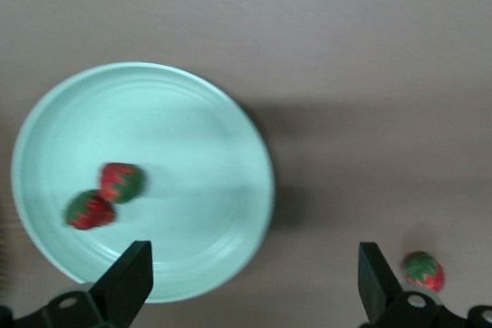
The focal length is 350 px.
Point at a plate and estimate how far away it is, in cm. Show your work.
Position in the image: (154, 117)
Opposite edges: (15, 143), (270, 215)
Size in pixels = sqrt((270 - 15)^2 + (215 - 143)^2) = 265 px
True size ≈ 20.1 cm
Depth = focal length * true size / size in pixels = 350 * 20.1 / 265 = 26.5 cm
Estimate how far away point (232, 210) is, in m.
0.295
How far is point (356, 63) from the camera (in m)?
0.279
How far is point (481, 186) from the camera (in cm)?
30.1
